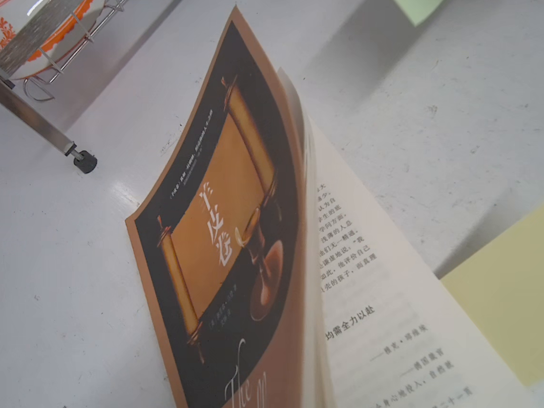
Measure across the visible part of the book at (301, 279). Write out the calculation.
True span ≈ 15.2 cm
Endpoints: (169, 379), (386, 215)
Span in pixels = sqrt((386 - 169)^2 + (379 - 215)^2) = 272 px
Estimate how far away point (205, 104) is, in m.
0.206
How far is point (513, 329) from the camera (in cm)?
13.7
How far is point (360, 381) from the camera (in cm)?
15.0
